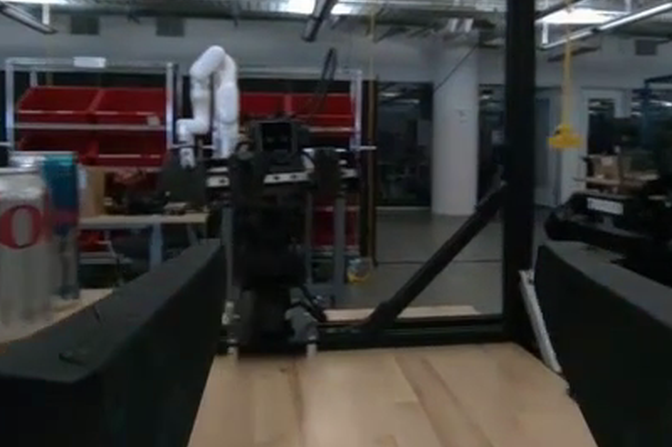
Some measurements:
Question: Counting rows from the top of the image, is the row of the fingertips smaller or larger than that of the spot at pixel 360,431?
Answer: smaller

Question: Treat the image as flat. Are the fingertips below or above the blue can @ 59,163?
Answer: below

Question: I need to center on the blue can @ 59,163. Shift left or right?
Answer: left

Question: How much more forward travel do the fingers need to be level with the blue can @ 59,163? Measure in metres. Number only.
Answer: 0.341

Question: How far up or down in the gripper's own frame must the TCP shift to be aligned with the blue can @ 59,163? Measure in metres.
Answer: down: 0.092

